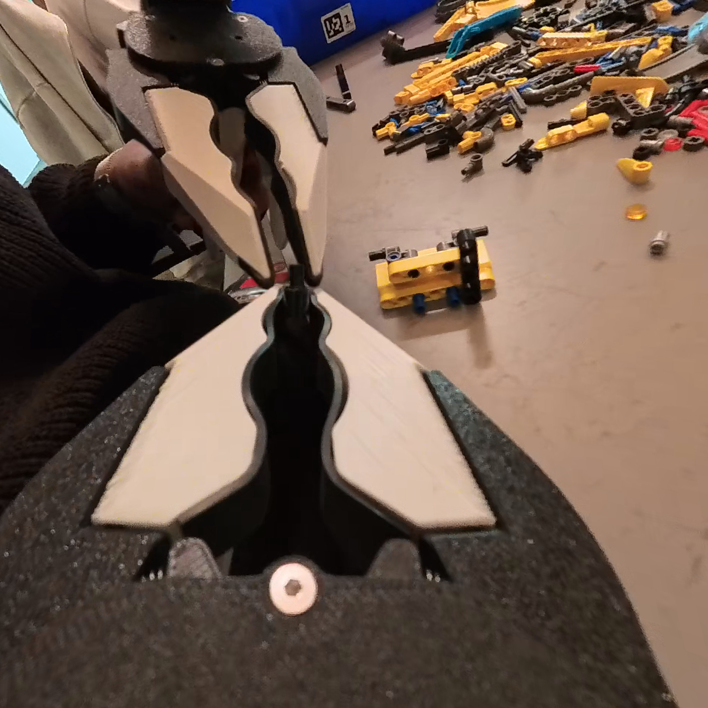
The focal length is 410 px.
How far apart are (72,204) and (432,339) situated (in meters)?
0.278

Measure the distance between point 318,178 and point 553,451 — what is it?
0.133 meters

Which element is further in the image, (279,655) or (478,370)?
(478,370)

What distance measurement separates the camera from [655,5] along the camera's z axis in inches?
12.49

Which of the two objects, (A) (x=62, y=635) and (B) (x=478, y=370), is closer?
(A) (x=62, y=635)

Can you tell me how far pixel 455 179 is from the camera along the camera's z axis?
272 millimetres

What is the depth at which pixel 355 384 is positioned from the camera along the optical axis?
9.3 centimetres

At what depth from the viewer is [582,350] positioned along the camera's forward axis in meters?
0.175

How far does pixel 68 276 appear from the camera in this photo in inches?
8.97

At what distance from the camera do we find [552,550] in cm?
6.7

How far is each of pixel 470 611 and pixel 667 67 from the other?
353mm

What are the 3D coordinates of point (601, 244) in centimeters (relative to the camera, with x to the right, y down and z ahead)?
(11.4, -5.3, 20.5)

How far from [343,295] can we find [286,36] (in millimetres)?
460

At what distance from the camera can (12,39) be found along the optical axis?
0.706 metres

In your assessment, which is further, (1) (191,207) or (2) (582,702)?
(1) (191,207)

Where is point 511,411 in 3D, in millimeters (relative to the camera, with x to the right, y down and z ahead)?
(58, 21, 167)

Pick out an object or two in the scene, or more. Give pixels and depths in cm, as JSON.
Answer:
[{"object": "black pin", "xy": [295, 278], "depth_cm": 13.5}]

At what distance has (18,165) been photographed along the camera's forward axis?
3.295m
